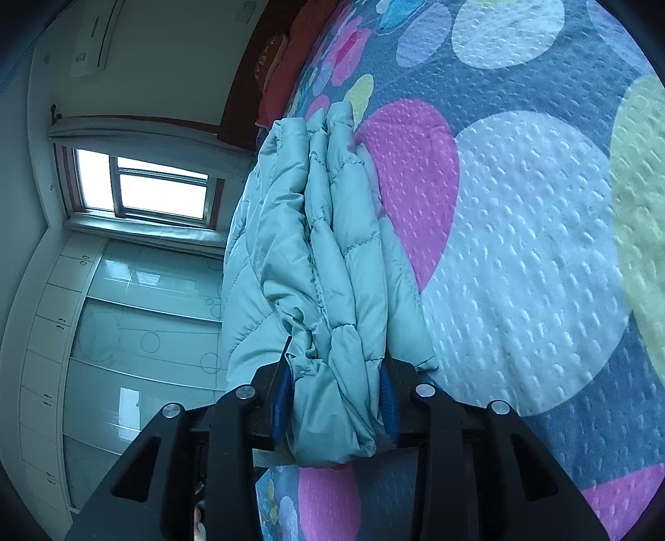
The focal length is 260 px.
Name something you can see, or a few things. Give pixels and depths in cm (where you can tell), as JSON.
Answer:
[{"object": "window", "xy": [158, 187]}, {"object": "wardrobe", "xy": [125, 311], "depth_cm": 174.2}]

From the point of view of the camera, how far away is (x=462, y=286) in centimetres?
9.3

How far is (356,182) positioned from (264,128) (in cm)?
159.1

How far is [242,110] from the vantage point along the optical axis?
1362 millimetres

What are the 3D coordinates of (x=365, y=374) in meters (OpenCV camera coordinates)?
(0.012, 0.040, 0.101)

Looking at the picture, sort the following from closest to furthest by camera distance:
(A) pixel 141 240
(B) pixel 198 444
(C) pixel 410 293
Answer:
(B) pixel 198 444, (C) pixel 410 293, (A) pixel 141 240

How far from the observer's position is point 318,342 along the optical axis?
116 mm

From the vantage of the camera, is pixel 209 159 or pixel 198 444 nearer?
pixel 198 444

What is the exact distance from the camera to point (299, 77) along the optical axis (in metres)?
0.82

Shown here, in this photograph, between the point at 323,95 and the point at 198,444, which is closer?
the point at 198,444

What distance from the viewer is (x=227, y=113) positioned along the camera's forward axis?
1.36 metres

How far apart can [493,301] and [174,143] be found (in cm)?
199.1

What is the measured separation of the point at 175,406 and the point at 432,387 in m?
0.09

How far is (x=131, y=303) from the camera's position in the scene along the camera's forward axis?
1.81 m

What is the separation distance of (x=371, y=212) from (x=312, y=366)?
0.09 meters

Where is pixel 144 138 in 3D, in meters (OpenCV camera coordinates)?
(-1.396, -1.020, 1.235)

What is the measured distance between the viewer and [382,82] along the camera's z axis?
0.17 meters

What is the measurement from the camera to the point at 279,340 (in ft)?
0.40
